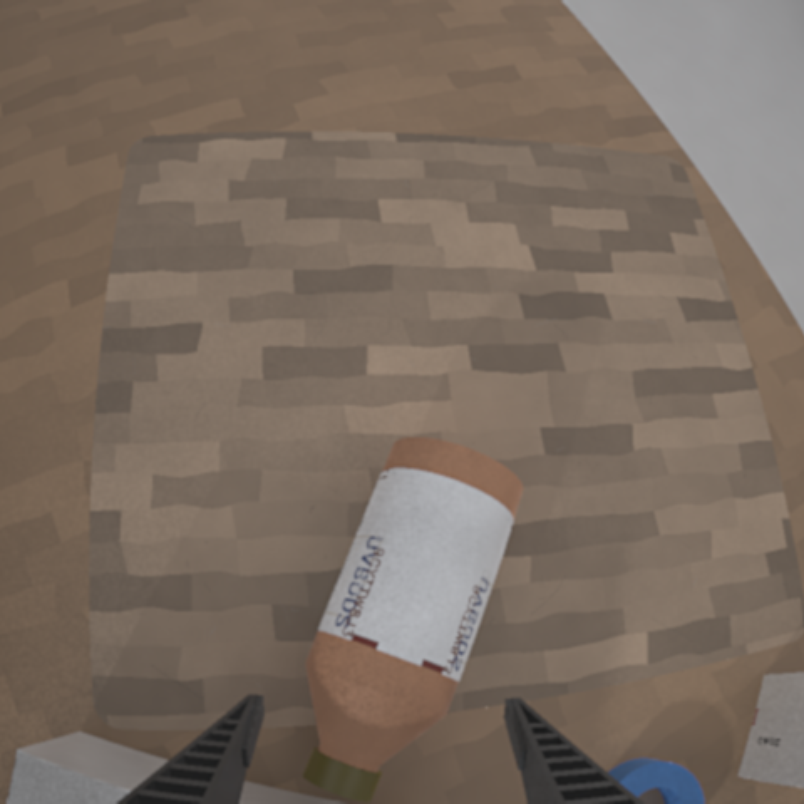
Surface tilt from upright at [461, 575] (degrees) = 66
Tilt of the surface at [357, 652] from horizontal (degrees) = 28
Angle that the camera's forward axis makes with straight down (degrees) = 23
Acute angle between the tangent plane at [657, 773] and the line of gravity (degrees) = 89
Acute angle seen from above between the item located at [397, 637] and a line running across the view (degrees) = 69
